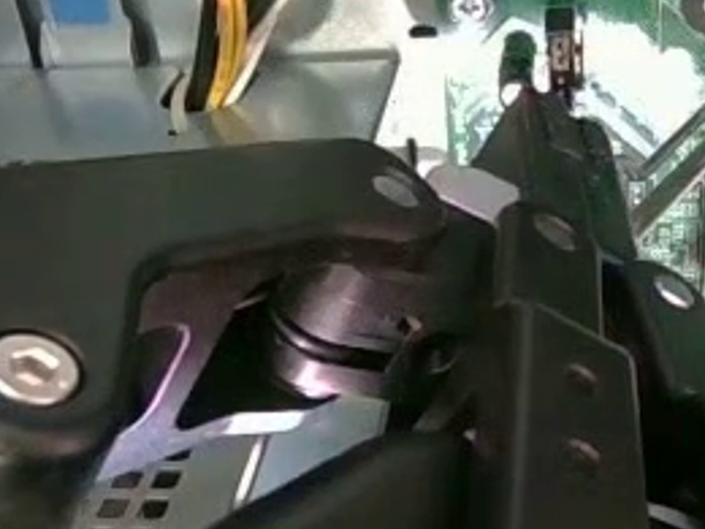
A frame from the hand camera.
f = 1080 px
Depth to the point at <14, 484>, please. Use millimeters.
71
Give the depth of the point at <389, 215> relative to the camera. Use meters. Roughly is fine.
0.11
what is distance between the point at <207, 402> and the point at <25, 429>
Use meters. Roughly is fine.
0.04
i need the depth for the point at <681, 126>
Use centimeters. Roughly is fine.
19
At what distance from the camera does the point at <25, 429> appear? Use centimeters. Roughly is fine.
7
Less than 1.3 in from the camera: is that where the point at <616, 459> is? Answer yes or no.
No
